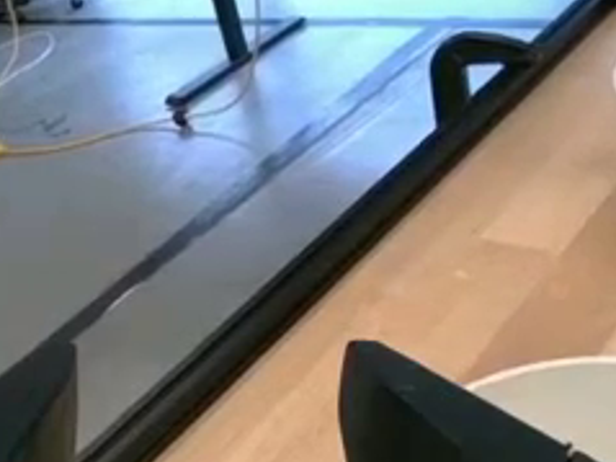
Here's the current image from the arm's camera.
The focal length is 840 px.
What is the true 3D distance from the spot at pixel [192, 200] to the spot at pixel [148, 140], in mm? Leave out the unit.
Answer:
545
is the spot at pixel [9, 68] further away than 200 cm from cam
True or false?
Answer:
True
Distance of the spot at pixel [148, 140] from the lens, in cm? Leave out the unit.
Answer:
298.9
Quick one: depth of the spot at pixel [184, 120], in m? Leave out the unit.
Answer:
3.067
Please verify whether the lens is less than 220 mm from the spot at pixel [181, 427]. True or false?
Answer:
False
